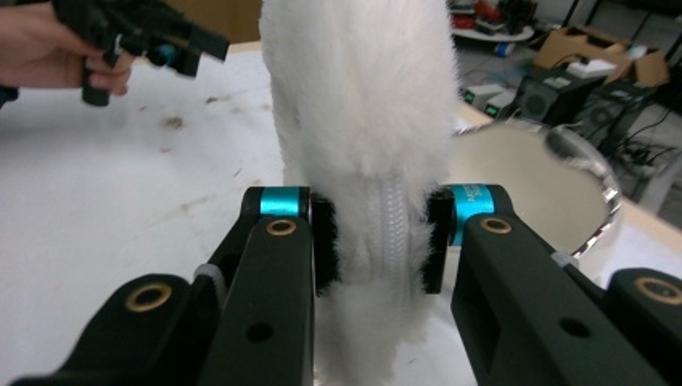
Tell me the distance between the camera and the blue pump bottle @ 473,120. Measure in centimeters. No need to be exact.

Not found

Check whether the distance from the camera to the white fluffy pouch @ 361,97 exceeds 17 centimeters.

No

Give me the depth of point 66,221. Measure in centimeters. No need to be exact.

29

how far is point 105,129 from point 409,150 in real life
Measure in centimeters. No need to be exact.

41

